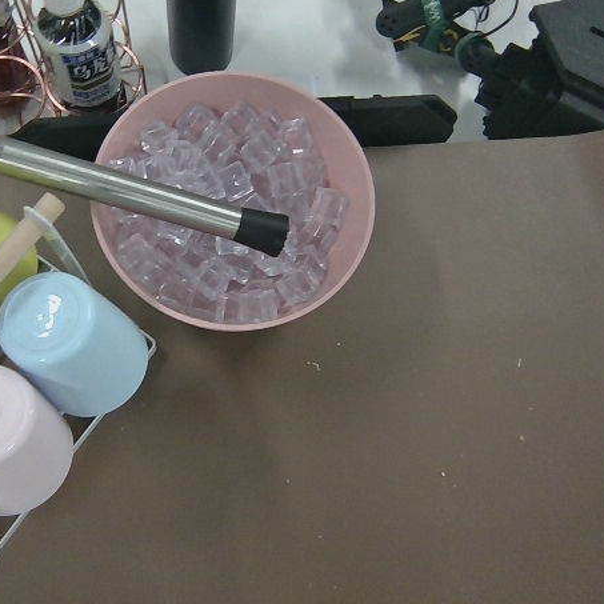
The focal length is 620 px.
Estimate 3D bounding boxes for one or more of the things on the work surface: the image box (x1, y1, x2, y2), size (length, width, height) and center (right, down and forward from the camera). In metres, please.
pink bowl: [91, 72, 375, 332], [0.198, 0.192, 0.088], [-0.055, -0.068, 0.479] m

